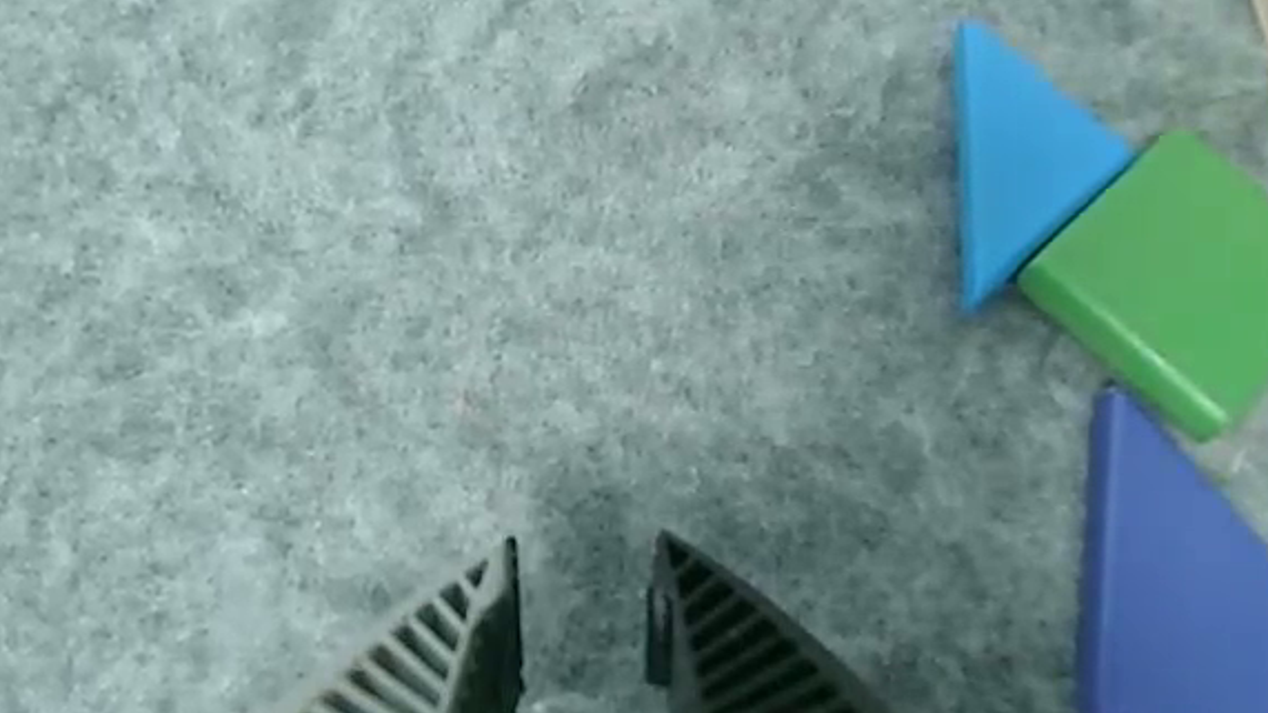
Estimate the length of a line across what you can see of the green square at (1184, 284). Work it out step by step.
Physical size ≈ 3.4 cm
Opposite edges: (1111, 367), (1264, 195)
Apparent size = √((1264 - 1111)² + (367 - 195)²) = 230 px
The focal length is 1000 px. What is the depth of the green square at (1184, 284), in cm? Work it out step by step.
Distance from the camera = focal length · physical size / apparent size = 1000 · 3.4 / 230 = 14.8 cm
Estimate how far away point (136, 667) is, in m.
0.155
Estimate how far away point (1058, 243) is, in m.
0.146
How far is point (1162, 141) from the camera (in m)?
0.150
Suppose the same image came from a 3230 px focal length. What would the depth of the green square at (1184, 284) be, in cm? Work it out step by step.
Distance from the camera = focal length · physical size / apparent size = 3230 · 3.4 / 230 = 47.7 cm
